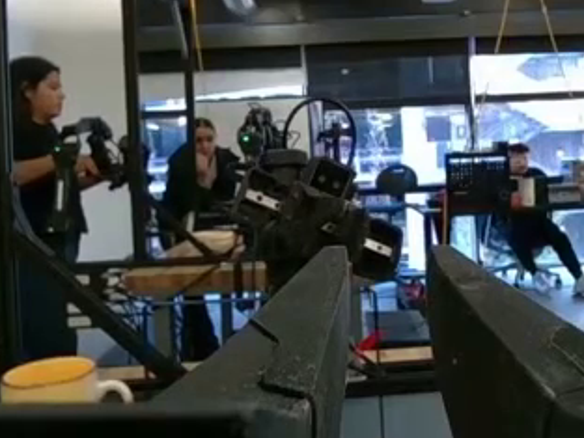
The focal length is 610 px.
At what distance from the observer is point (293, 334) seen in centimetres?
7.2

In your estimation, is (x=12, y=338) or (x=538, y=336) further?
(x=12, y=338)

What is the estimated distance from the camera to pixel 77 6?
10.584 feet

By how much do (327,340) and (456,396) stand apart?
0.028 metres

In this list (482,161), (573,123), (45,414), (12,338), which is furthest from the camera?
(573,123)

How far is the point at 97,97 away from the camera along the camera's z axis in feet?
10.506

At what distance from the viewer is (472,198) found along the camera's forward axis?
2941mm

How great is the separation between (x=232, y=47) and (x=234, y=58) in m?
0.070

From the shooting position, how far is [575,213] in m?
3.194

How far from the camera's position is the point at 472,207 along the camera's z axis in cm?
293.7

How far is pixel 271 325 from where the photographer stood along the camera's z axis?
0.075 m

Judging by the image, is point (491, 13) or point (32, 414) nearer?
point (32, 414)

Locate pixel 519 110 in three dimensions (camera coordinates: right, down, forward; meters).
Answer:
(1.425, -0.675, 3.610)

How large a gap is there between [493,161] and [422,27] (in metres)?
1.152

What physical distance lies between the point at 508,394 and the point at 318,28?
3.752 m

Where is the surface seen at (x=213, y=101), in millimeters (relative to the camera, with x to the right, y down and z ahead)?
(-460, -707, 3611)

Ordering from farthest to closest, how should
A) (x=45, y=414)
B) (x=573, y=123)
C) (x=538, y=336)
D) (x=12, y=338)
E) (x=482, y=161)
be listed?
(x=573, y=123), (x=482, y=161), (x=12, y=338), (x=538, y=336), (x=45, y=414)

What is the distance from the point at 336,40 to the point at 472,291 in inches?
146.23

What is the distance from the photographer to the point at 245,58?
3.619 meters

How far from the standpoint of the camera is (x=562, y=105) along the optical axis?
3.603m

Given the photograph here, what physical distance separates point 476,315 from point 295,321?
0.078ft

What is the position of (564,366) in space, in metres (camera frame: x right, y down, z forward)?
(0.029, 0.016, 0.063)

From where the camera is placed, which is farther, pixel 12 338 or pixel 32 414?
pixel 12 338
